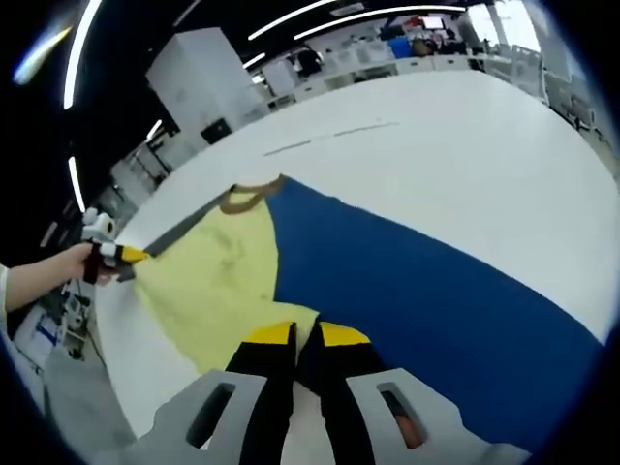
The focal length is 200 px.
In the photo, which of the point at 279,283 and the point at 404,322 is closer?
the point at 404,322

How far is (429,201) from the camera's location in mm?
154

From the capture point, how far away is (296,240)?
0.188 metres

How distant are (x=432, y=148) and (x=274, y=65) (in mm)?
2423

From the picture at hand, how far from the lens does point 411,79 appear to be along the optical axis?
0.492 m

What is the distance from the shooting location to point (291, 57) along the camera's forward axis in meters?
3.449

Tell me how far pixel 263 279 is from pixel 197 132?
337.2 cm

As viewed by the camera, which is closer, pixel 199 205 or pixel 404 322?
pixel 404 322

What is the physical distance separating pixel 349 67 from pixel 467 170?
2211mm

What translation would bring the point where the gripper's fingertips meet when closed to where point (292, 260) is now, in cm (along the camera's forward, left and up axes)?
(4.7, 2.4, 3.2)

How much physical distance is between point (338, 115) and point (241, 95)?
291.8 centimetres

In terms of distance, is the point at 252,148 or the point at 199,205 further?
the point at 252,148

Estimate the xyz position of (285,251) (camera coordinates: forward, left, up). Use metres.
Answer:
(0.184, 0.019, -0.016)

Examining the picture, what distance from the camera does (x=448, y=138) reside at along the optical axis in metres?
0.201

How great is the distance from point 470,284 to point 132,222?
172.8cm

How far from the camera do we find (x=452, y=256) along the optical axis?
0.113 metres

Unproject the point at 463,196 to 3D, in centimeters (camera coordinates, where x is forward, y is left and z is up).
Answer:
(13.9, -13.7, 3.2)

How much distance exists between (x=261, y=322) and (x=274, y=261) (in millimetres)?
59

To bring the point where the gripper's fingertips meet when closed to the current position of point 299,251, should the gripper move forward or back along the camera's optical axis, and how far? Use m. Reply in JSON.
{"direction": "forward", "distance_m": 0.050}

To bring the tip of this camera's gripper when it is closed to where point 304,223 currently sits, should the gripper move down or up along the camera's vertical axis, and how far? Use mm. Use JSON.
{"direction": "up", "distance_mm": 65}

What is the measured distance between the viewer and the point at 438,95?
0.316 metres

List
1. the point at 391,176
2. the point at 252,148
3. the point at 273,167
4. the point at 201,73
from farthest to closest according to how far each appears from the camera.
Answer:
the point at 201,73, the point at 252,148, the point at 273,167, the point at 391,176

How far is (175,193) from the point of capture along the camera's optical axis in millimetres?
709

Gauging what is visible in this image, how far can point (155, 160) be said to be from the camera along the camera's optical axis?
4446mm

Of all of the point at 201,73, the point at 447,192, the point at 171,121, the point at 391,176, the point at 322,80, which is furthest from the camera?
the point at 171,121

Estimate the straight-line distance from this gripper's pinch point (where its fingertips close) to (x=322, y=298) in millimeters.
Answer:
14

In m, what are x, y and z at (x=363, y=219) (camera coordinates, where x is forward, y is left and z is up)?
(0.173, -0.049, 0.012)
